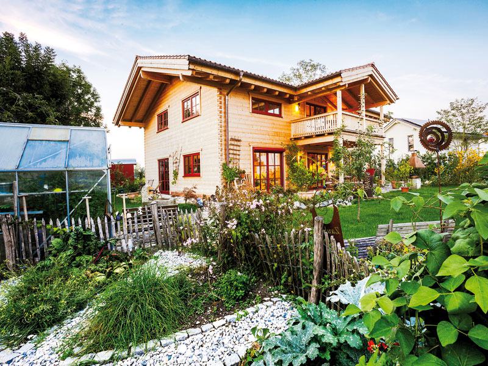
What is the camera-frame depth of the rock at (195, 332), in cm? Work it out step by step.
Edges: (187, 333), (201, 329)
Physical size across the line of sight ≈ 15.4 cm
Size in pixels = sqrt((201 - 187)^2 + (333 - 329)^2) = 15 px
Focal length ≈ 240 px
Distance = focal length * physical size / size in pixels = 240 * 15.4 / 15 = 246.4 cm
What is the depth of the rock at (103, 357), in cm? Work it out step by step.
Edges: (93, 359), (113, 353)
Physical size across the line of sight ≈ 20.3 cm
Size in pixels = sqrt((113 - 93)^2 + (359 - 353)^2) = 21 px
Distance = focal length * physical size / size in pixels = 240 * 20.3 / 21 = 232.0 cm
